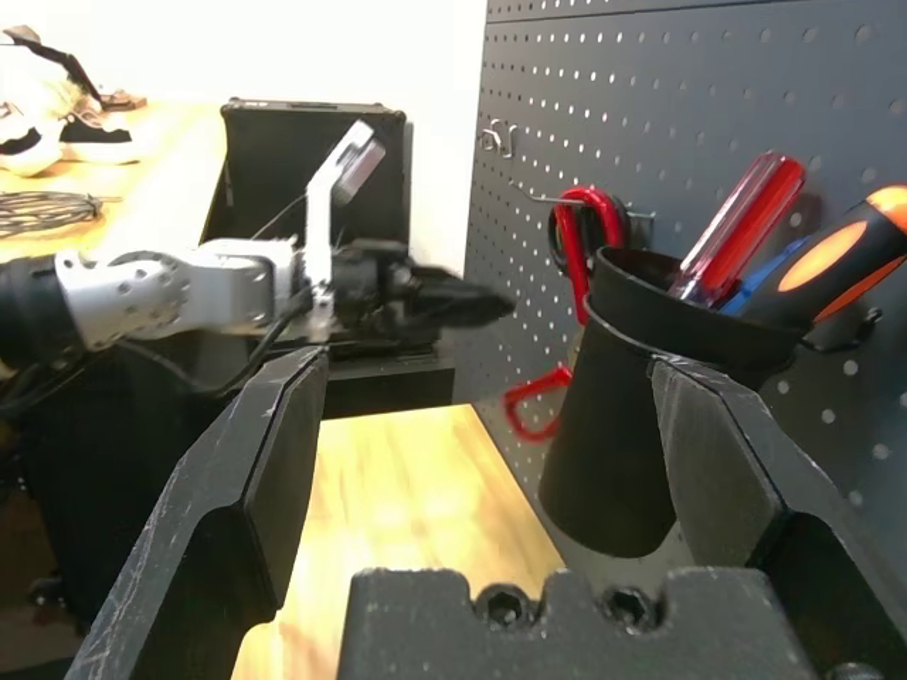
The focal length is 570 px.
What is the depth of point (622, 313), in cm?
20.5
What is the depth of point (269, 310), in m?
0.394
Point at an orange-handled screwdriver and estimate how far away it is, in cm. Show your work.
Pixel: (845, 258)
Opposite edges: (814, 236), (856, 297)
Size in the image = √((856 - 814)² + (297 - 236)²) = 74 px
Real size ≈ 2.5 cm
Distance from the camera = focal length · real size / size in the image = 570 · 2.5 / 74 = 19.3 cm
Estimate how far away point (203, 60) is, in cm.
156.9
